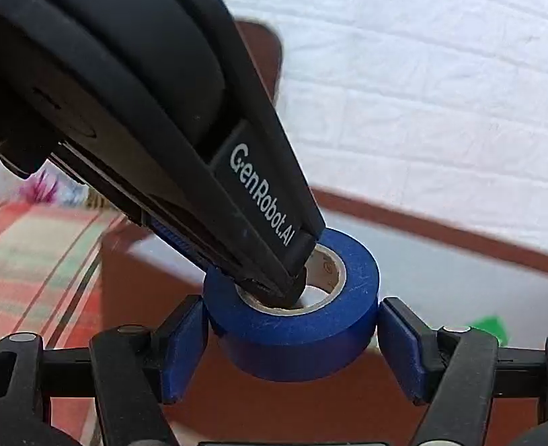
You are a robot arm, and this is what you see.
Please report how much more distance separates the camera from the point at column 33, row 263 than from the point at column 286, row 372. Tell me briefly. Something like 26.2 centimetres.
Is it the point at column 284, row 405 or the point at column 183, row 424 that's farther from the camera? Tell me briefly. It's the point at column 183, row 424.
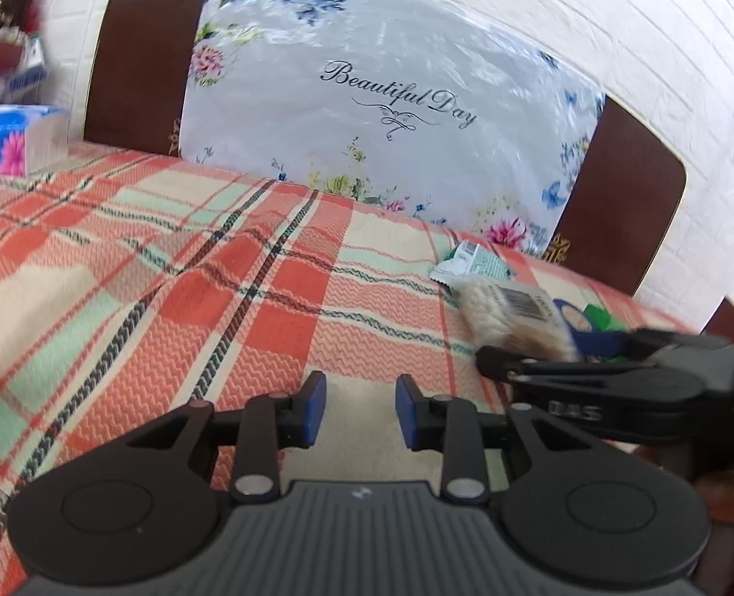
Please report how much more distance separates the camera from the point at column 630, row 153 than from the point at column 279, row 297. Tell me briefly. Something like 14.7 centimetres.
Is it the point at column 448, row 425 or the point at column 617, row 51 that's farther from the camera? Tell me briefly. It's the point at column 617, row 51.
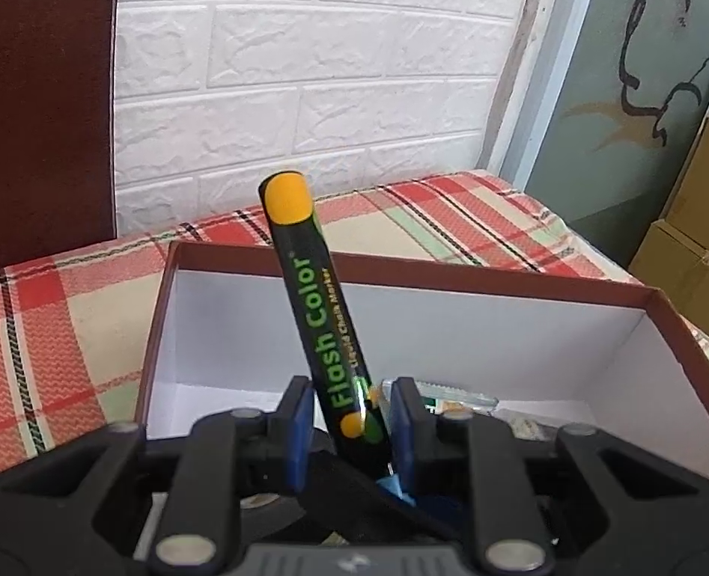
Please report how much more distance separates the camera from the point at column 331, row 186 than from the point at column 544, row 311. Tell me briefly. Something like 25.8 centimetres.
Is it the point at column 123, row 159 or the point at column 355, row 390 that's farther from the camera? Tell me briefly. It's the point at column 123, row 159.
